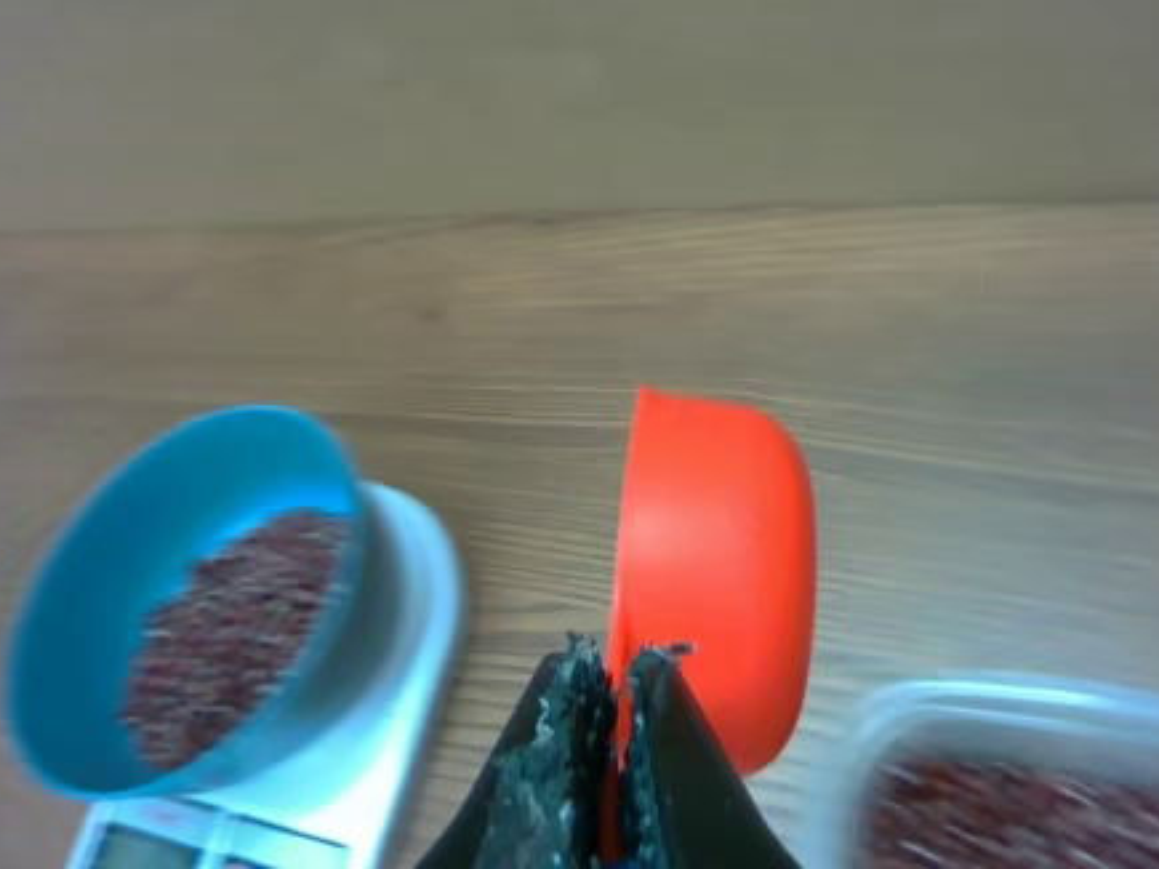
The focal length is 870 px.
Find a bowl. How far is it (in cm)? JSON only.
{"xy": [251, 459], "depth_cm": 41.7}
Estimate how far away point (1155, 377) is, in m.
0.381
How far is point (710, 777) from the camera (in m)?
0.065
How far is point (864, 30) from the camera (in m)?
0.396
